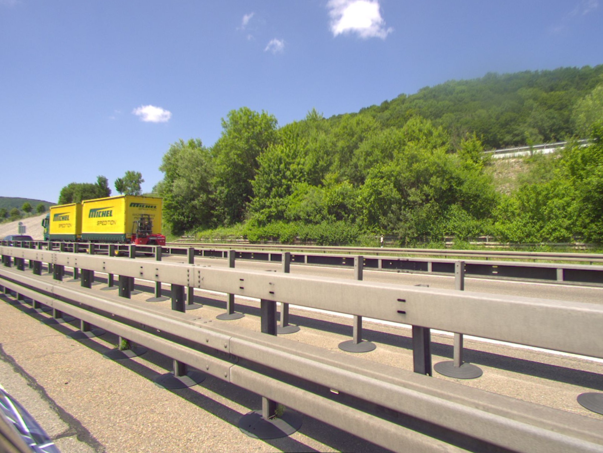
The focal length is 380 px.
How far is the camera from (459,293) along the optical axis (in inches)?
365

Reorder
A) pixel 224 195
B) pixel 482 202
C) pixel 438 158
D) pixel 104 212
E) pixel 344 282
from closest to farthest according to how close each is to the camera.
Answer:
1. pixel 344 282
2. pixel 482 202
3. pixel 438 158
4. pixel 104 212
5. pixel 224 195

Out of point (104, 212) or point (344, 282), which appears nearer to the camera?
point (344, 282)

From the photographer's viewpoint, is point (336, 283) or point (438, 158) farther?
point (438, 158)

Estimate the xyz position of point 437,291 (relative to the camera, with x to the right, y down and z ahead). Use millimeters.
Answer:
(3550, 1632, 9691)

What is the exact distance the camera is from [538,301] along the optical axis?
8.13 meters

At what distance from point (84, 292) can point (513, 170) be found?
102 feet

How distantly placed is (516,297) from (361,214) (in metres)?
18.1

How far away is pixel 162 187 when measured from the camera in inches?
1899

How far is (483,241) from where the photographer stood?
21.4 meters

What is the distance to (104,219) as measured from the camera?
27246 millimetres

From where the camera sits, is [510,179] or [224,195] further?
[224,195]

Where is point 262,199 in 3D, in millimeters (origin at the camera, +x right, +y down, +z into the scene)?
(-3435, -2293, 33432)

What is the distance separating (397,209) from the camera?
81.7 feet

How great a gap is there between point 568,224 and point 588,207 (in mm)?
1168

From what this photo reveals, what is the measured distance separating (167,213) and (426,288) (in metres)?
19.5

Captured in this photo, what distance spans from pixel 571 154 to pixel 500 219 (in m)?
8.27

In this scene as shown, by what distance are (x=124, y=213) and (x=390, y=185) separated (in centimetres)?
1763

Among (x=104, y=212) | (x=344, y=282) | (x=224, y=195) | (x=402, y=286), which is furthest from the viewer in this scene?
(x=224, y=195)

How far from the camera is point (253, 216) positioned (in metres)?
34.5

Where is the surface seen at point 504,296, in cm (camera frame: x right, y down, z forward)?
(489, 163, 888)

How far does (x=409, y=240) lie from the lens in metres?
23.8

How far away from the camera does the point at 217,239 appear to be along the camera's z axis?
37452 millimetres
